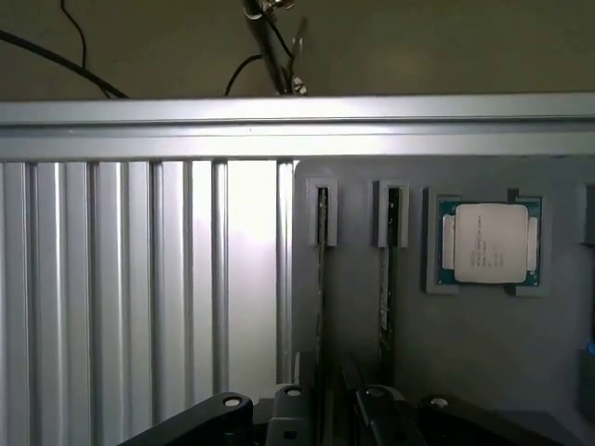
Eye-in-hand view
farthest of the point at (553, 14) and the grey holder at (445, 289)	point at (553, 14)
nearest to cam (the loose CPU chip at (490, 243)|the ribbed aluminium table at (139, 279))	loose CPU chip
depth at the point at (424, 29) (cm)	101.0
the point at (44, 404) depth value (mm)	230
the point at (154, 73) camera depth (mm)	1052
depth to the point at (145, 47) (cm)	105.6
